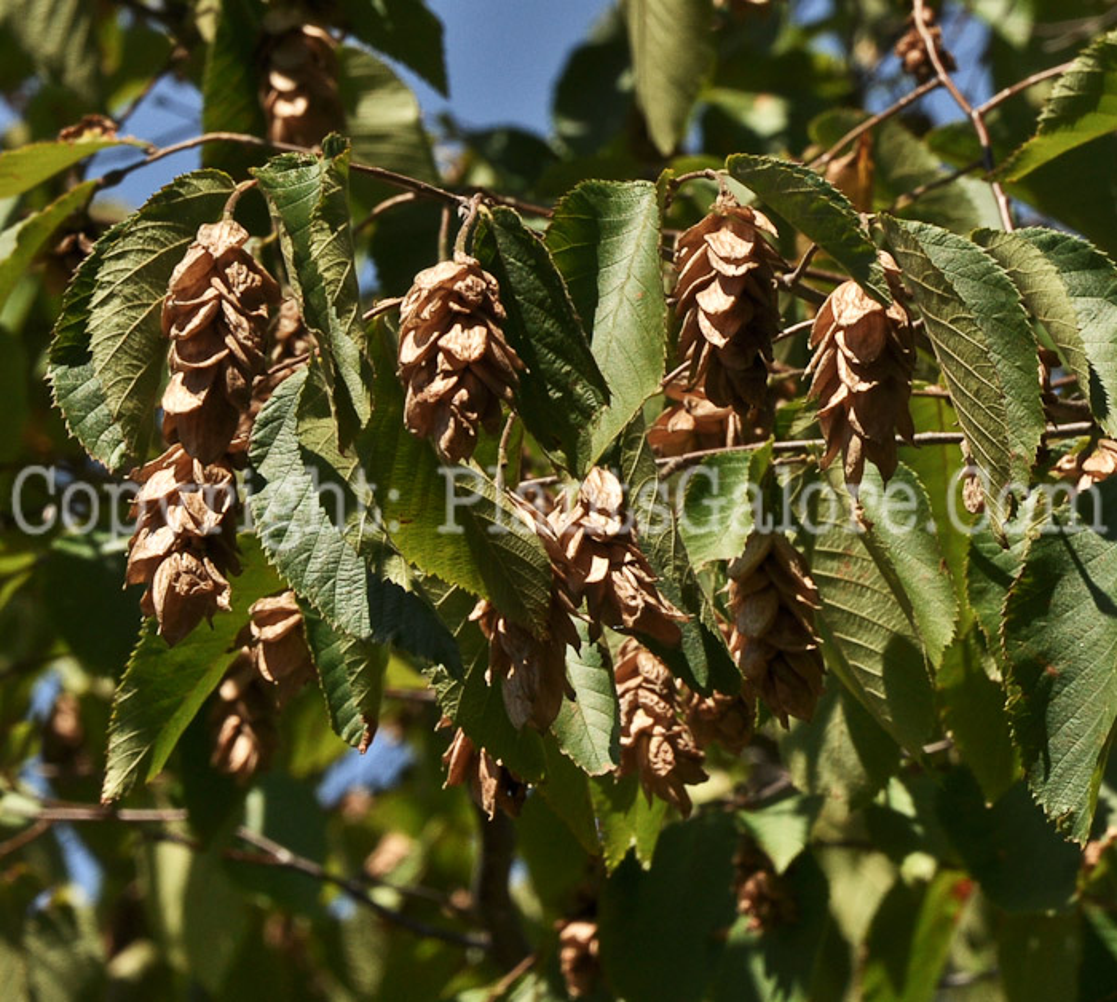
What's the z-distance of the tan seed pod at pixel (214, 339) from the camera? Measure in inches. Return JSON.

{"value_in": 16.8}

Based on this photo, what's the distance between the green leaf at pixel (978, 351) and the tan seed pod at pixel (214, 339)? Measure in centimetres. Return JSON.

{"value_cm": 14.7}

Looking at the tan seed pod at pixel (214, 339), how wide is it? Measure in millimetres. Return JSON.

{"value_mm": 19}

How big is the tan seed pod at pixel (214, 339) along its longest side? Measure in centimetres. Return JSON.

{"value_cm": 4.7}

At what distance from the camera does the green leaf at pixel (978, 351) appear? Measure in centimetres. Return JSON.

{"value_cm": 42.2}

